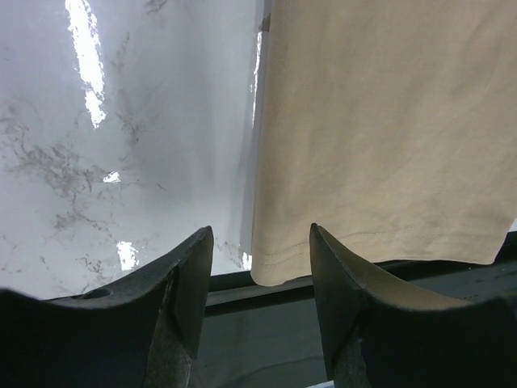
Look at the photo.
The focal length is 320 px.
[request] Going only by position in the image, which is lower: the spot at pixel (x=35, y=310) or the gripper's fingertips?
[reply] The spot at pixel (x=35, y=310).
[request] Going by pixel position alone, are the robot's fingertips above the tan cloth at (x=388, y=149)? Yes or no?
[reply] No.
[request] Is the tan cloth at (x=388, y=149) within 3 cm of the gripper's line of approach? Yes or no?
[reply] no
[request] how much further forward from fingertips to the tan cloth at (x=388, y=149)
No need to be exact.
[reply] 2 in.
